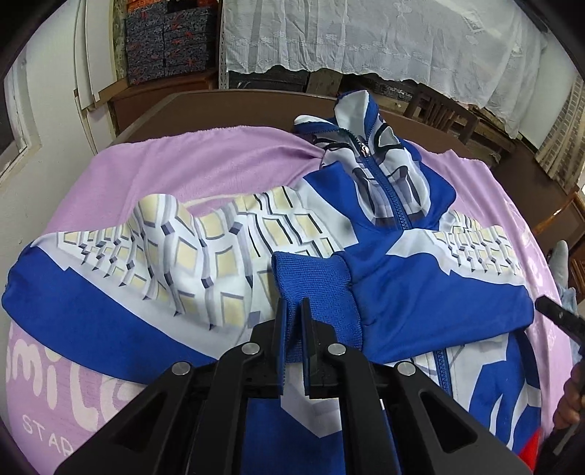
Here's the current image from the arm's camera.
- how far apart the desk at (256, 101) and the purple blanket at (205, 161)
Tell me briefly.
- Around 24.7cm.
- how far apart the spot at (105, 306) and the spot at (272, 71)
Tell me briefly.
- Around 114.2cm.
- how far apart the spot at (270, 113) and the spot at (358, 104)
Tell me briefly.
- Around 15.6cm.
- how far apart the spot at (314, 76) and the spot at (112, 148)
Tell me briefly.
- Around 101.5cm.
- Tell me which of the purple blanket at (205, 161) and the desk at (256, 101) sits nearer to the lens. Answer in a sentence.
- The purple blanket is nearer.
